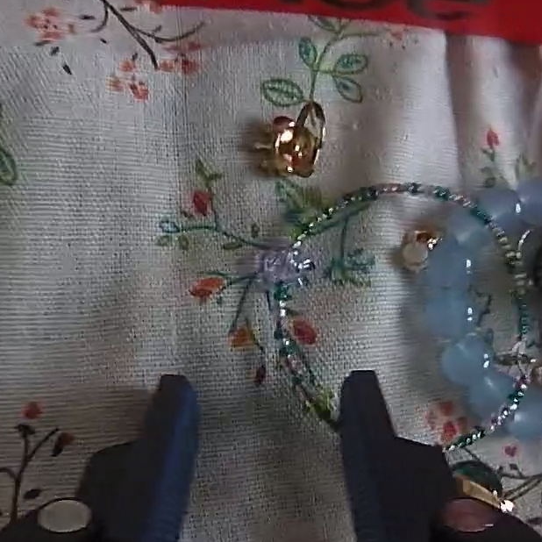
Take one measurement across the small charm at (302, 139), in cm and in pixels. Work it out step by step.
Actual size ~ 1.2 cm
Opposite edges: (270, 136), (323, 141)
Size in pixels = sqrt((323 - 270)**2 + (141 - 136)**2) = 53 px
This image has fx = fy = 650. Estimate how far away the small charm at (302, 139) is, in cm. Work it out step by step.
Depth = focal length * actual size / size in pixels = 650 * 1.2 / 53 = 14.7 cm
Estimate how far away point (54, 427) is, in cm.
11.7
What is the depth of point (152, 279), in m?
0.131
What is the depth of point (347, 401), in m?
0.110
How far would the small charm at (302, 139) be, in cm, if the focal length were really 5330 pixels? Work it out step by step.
Depth = focal length * actual size / size in pixels = 5330 * 1.2 / 53 = 120.7 cm
